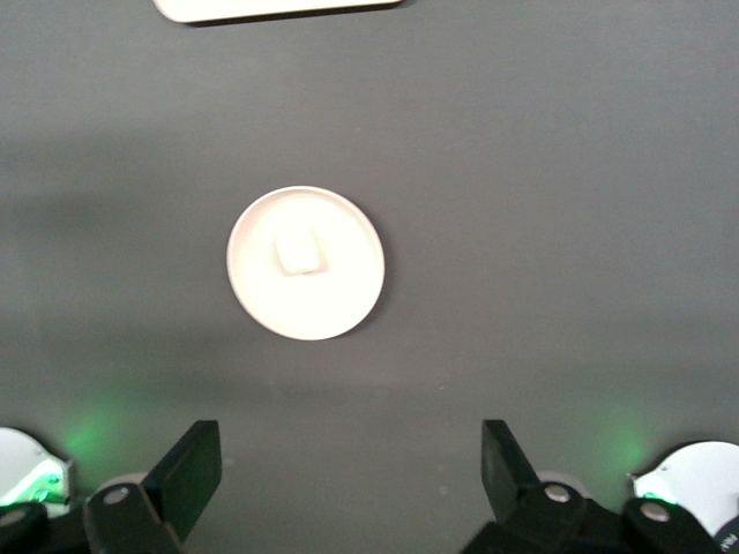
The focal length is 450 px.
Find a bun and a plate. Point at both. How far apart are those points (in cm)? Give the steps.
Bun: pixel (300, 253), depth ≈ 54.8 cm
Plate: pixel (346, 300), depth ≈ 57.0 cm
Offset across the image ≈ 8.1 cm
Depth offset = 57.0 - 54.8 = 2.2 cm
Distance = √(offset across the image² + depth offset²) = √(8.1² + 2.2²) = 8.4 cm
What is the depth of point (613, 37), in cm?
48.7
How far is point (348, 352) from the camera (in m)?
0.61
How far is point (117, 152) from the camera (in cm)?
56.5
